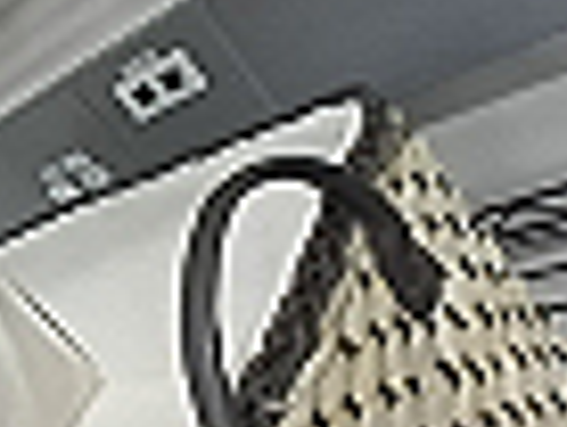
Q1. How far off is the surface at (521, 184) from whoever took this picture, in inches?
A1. 21.3 inches from the camera.

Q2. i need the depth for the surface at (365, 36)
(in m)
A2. About 0.438 meters.

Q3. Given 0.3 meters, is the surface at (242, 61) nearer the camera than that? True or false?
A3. False

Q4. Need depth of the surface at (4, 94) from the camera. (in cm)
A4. Roughly 59.5 centimeters.

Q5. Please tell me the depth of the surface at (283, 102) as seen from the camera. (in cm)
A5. Somewhere near 48.1 centimeters.

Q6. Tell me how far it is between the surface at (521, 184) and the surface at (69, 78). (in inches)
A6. ~12.9 inches

